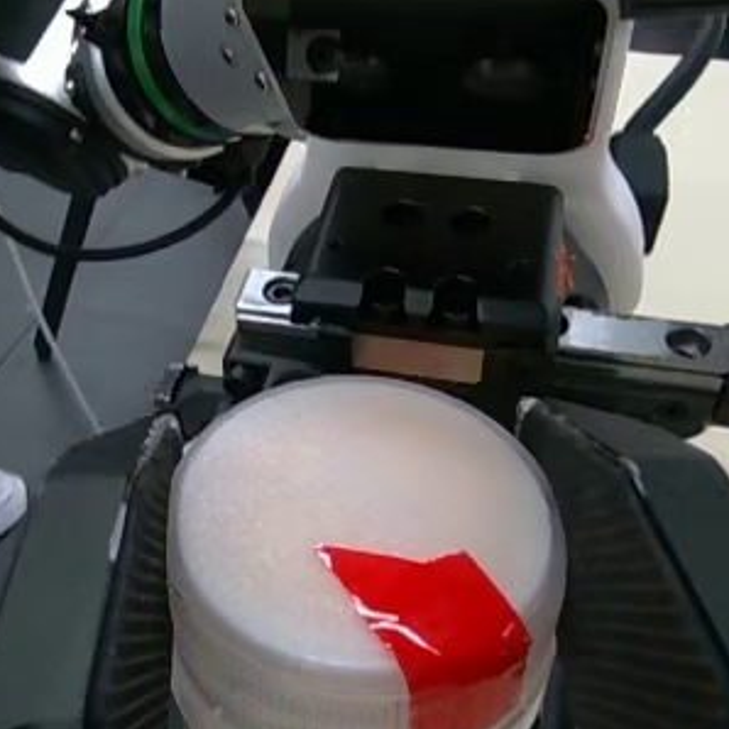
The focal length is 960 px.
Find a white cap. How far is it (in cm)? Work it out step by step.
Pixel: (373, 466)
Opposite edges: (172, 574), (563, 574)
Apparent size = 563 - 172 = 391 px
True size ≈ 3.4 cm
Depth = focal length * true size / apparent size = 960 * 3.4 / 391 = 8.3 cm
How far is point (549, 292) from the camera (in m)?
0.131
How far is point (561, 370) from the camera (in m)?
0.132
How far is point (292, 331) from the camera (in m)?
0.136
